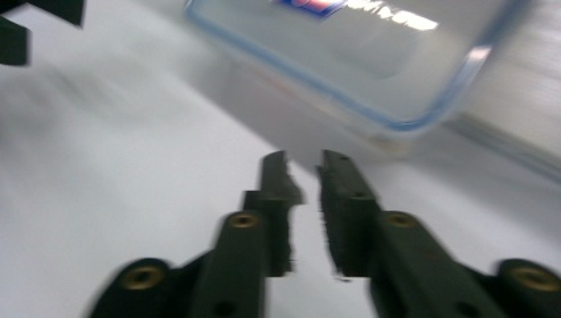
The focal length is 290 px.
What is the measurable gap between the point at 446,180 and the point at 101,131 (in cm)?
25.0

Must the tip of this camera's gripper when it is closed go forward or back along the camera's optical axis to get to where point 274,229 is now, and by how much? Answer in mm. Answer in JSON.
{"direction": "back", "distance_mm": 31}

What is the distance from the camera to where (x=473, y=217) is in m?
0.162

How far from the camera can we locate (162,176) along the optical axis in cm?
19.8

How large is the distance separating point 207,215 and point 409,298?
5.72 inches

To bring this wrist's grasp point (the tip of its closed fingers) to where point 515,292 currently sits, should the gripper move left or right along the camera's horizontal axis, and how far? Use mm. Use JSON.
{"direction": "right", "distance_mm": 35}

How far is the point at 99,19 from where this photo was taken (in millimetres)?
305

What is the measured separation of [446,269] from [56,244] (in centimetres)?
21.5

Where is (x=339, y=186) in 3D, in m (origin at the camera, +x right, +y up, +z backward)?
(0.017, -0.008, -0.083)

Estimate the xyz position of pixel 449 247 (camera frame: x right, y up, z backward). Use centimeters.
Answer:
(9.2, -4.7, -15.5)

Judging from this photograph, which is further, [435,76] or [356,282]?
[435,76]

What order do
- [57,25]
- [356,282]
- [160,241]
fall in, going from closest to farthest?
[356,282] → [160,241] → [57,25]

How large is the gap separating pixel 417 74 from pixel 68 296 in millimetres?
265

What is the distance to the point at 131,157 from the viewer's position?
0.209 metres

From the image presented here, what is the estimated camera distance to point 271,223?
8.1 cm

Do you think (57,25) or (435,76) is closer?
(435,76)

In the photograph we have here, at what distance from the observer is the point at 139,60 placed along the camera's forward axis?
267 mm

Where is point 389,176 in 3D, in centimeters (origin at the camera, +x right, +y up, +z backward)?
(6.9, -1.1, -18.1)

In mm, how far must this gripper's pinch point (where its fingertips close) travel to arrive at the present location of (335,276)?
72

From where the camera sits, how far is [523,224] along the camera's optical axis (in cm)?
15.7

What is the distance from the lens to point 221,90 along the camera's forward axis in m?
0.238

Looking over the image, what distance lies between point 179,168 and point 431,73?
0.631 feet

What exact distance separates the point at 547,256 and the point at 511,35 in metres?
0.162

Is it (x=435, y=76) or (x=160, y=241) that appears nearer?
(x=160, y=241)

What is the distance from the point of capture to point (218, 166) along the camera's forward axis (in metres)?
0.198

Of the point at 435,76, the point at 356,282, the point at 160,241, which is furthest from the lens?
the point at 435,76

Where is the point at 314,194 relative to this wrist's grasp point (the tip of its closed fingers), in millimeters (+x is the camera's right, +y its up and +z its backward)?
(13, -13, -68)
